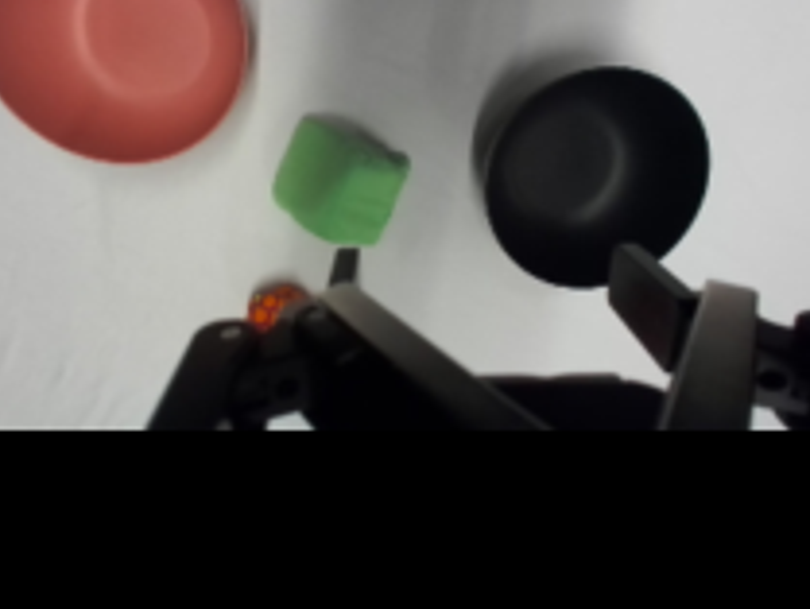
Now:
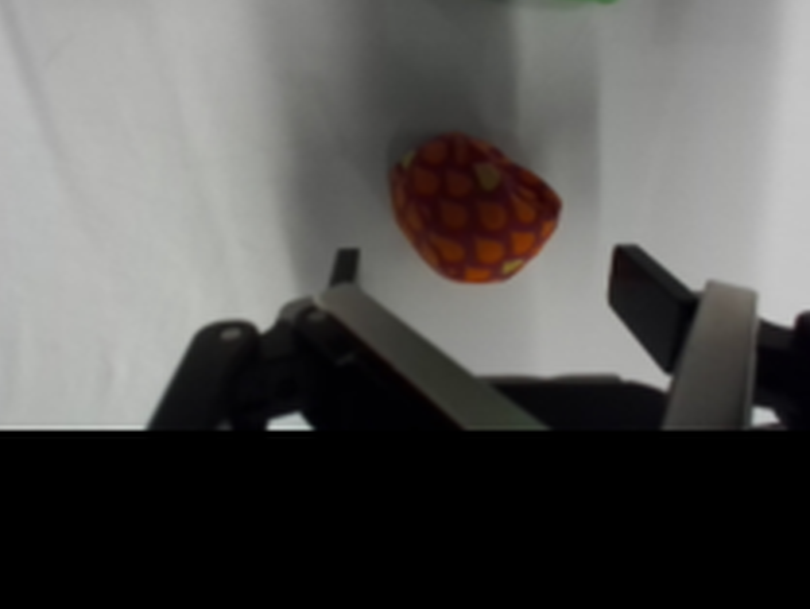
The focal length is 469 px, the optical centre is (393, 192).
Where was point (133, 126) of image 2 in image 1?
[118, 244]
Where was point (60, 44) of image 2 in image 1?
[89, 199]
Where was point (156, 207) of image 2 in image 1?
[118, 286]
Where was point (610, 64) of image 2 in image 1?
[371, 265]
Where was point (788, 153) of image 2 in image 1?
[453, 323]
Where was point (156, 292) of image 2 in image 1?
[105, 330]
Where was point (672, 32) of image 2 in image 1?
[401, 258]
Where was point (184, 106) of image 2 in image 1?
[148, 241]
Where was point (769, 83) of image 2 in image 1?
[445, 289]
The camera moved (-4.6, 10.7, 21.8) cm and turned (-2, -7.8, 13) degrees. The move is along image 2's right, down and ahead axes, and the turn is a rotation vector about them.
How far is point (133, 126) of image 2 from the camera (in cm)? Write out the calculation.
Match in image 1: (118, 244)
Lens distortion: small
Corrected for the turn = (118, 244) rotated by (2, 7.8, -13) degrees = (214, 274)
Shift in y = 274 - 126 = 148 px
Pixels from centre = 274 - 192 = 82 px
Depth = (focal length · move down - pixels from centre · move ahead) / shift = (469 · 10.7 - 82 · 21.8) / 148 = (5018.3 - 1787.6) / 148 = 3230.7 / 148 = 21.8 cm
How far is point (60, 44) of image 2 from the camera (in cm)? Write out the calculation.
Match in image 1: (89, 199)
Lens distortion: small
Corrected for the turn = (89, 199) rotated by (2, 7.8, -13) degrees = (180, 239)
Shift in y = 239 - 44 = 195 px
Pixels from centre = 239 - 192 = 47 px
Depth = (focal length · move down - pixels from centre · move ahead) / shift = (469 · 10.7 - 47 · 21.8) / 195 = (5018.3 - 1024.6) / 195 = 3993.7 / 195 = 20.5 cm
